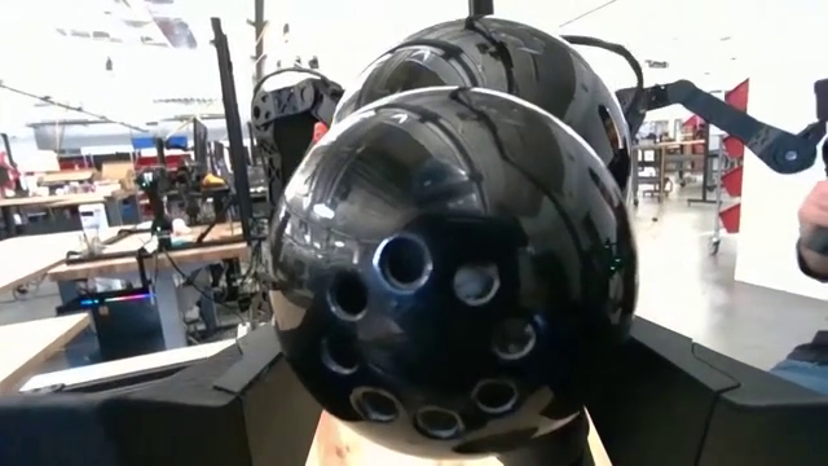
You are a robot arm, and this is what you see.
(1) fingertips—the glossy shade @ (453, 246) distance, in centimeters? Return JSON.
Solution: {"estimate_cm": 4.8}
